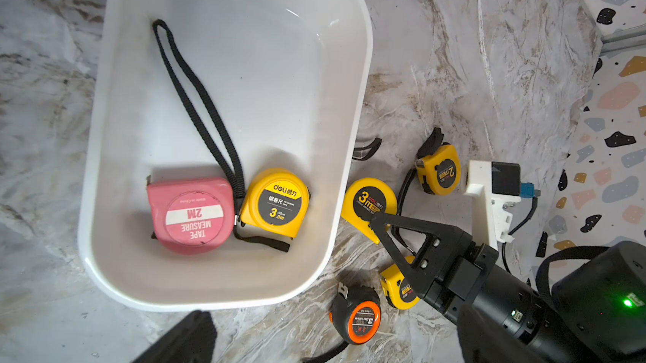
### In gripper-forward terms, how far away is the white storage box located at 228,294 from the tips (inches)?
3 inches or so.

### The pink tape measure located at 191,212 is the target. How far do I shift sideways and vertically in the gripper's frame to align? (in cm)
The gripper should go 12 centimetres to the left and 3 centimetres down.

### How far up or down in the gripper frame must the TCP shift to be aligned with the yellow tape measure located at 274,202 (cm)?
Shift 3 centimetres down.

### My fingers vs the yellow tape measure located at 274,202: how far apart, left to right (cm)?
Should be 6 centimetres to the left.

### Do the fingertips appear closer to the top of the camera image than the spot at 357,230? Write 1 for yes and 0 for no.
0.

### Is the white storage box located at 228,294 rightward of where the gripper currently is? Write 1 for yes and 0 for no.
0

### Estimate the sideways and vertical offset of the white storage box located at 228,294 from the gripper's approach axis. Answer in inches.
In the tool frame, pointing the fingers straight at the white storage box located at 228,294 calls for a shift of 3 inches to the left and 3 inches down.

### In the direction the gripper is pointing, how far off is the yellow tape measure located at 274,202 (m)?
0.13 metres from the fingertips.

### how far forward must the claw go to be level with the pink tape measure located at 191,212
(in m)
The pink tape measure located at 191,212: 0.11 metres.

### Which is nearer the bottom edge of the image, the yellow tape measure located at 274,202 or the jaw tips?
The jaw tips are closer to the bottom edge than the yellow tape measure located at 274,202.

